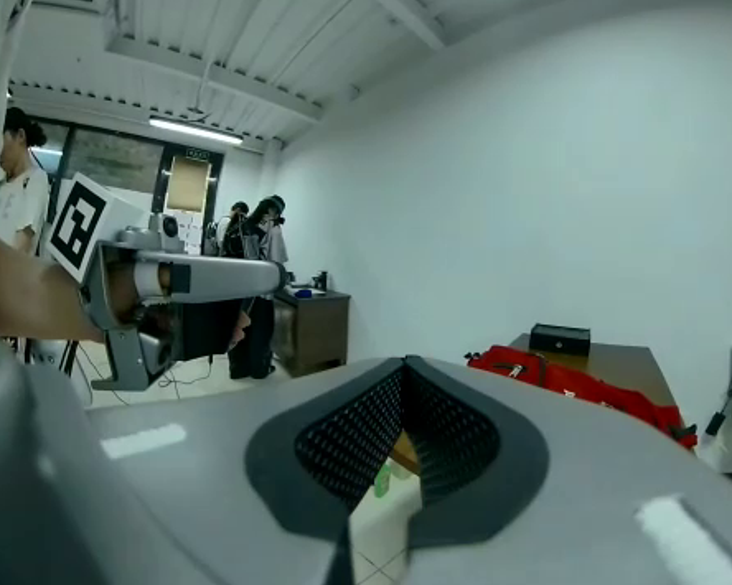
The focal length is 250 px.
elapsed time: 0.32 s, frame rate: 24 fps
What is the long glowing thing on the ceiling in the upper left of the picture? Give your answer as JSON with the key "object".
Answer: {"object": "strip light"}
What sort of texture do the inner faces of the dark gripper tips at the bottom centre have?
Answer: A grid of small bumps or holes
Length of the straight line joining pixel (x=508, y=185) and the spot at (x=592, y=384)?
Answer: 1027 millimetres
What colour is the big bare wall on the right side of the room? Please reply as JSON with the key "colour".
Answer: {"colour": "white"}
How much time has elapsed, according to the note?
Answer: The elapsed time is 0.32 s.
